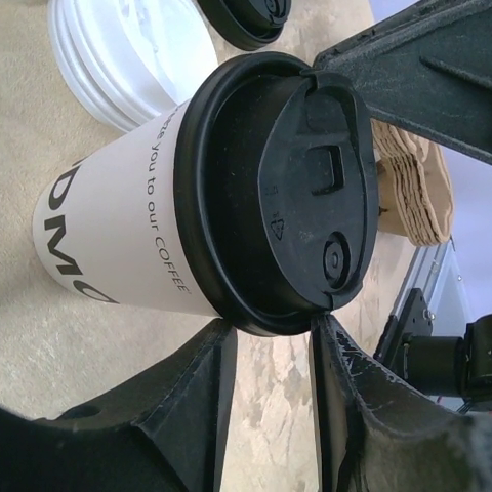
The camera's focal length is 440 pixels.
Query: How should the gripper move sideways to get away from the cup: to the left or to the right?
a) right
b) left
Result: a
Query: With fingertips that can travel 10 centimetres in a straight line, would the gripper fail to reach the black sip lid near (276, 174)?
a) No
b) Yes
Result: a
